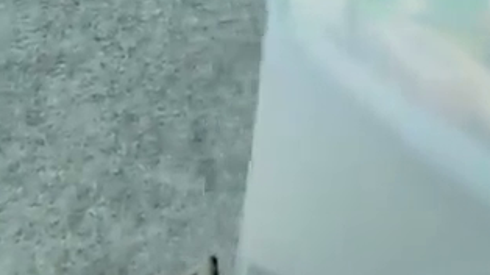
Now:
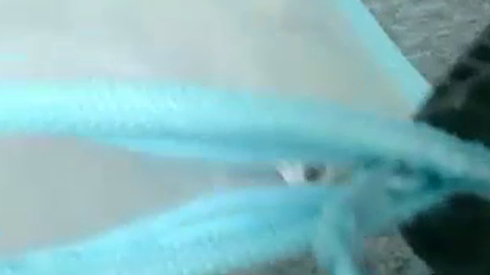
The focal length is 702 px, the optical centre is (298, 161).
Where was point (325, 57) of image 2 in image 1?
out of view
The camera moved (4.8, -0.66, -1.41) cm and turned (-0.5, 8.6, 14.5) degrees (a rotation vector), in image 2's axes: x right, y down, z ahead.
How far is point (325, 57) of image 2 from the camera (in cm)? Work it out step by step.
Match in image 1: out of view, so can't triangulate
Depth by eye ≈ 25.0 cm
